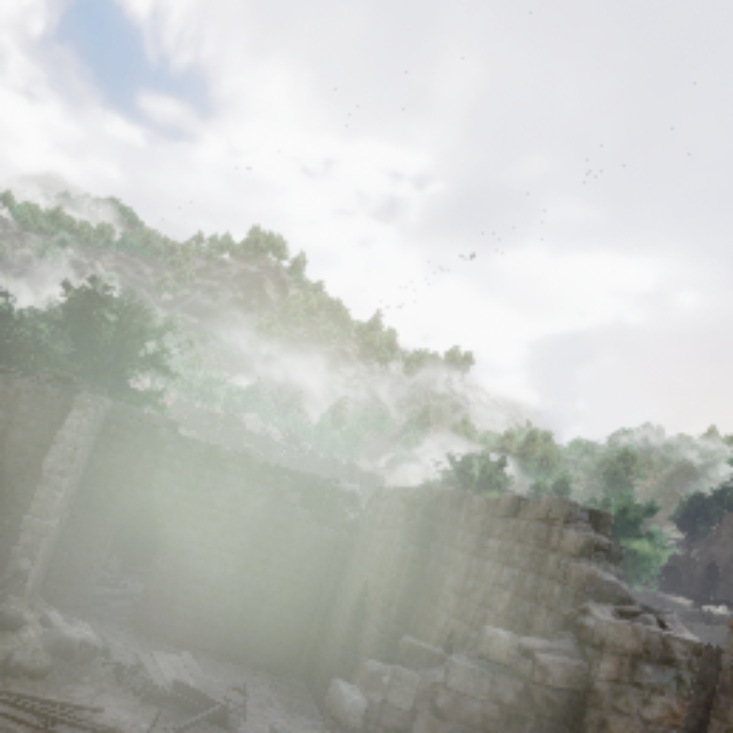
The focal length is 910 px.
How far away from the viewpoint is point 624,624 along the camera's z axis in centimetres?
1165

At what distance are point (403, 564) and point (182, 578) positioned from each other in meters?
11.5

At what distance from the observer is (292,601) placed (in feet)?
100

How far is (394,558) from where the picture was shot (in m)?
21.5

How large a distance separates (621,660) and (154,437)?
21412 mm

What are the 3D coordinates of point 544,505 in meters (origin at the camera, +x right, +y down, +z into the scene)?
(2.87, 2.30, 15.13)

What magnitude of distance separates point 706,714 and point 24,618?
39.1 meters

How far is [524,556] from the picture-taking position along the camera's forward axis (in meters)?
15.4

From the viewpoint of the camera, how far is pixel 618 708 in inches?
455

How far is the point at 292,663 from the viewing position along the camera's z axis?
99.7 ft

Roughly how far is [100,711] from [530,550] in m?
10.4

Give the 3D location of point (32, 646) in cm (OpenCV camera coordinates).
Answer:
(-813, 680, 2133)

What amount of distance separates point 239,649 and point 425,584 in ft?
39.5

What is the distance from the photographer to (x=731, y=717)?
152 feet

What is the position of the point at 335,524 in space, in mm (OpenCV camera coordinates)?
(-1307, 6050, 34257)

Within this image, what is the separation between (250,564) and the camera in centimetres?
3043

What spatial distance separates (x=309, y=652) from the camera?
1188 inches

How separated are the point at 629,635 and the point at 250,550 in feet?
66.9
